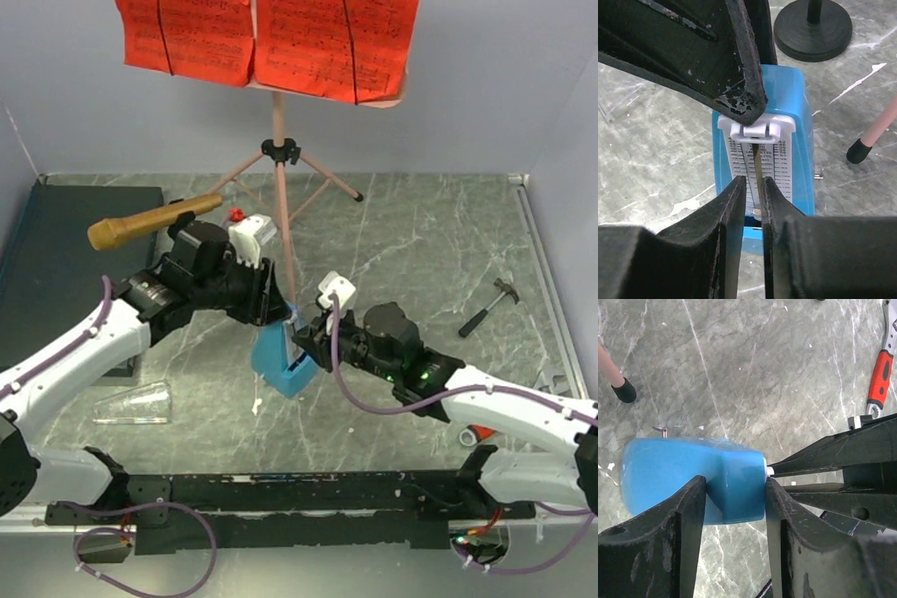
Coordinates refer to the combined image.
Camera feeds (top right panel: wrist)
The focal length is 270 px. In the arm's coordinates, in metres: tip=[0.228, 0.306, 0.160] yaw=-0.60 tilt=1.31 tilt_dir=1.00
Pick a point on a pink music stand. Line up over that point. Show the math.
Pink music stand: at (859, 151)
Going straight down, the gripper lands at: (753, 182)
Gap right in the image ≈ 0.096 m
Gap up in the image ≈ 0.074 m
Image right, in the arm's axes = (cos(yaw), sin(yaw)) = (cos(-0.60), sin(-0.60)) = (0.825, -0.565)
Image up, in the arm's axes = (-sin(yaw), cos(yaw)) = (0.565, 0.825)
Move = gap right * image right + gap up * image up = 0.096 * (0.825, -0.565) + 0.074 * (0.565, 0.825) = (0.121, 0.007) m
Goal = tip + move = (0.228, 0.306) + (0.121, 0.007) = (0.349, 0.313) m
Length of the move = sqrt(0.121^2 + 0.007^2) = 0.121 m
Lined up to begin with (within 0.02 m)? 0.121 >= 0.02, so no
